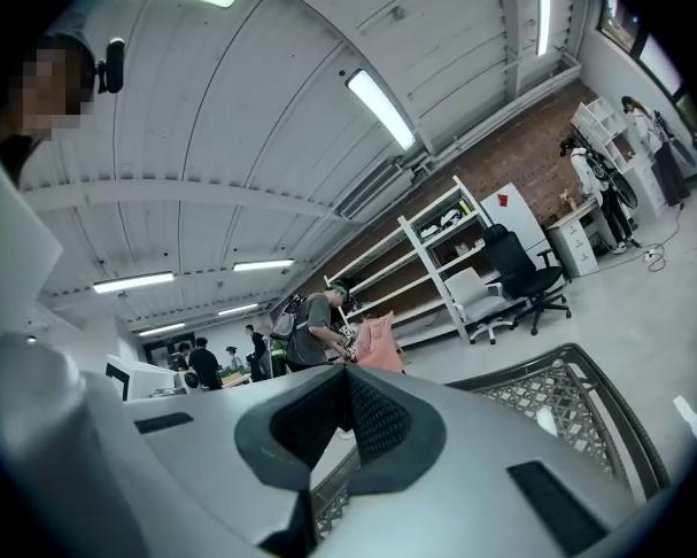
The estimated depth of point (225, 176) from the camera is 1.53 m.
From point (408, 222) to point (347, 195) it is 1.12 m.
Point (347, 195) is at a depth of 2.78 m.
From the lens, point (342, 216) is about 3.04 m away.
Point (315, 226) lies at roughly 3.13 m from the camera.
